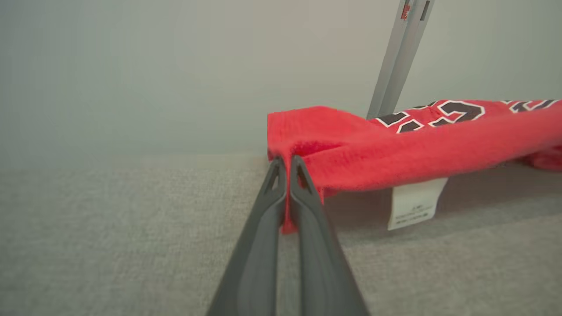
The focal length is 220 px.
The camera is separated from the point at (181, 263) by 4.5 in.
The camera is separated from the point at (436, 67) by 18.6 in.
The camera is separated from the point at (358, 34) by 15.9 in.
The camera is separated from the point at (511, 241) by 5.2 in.
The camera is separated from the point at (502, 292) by 4.1 in.
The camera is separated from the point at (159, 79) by 15.8 in.
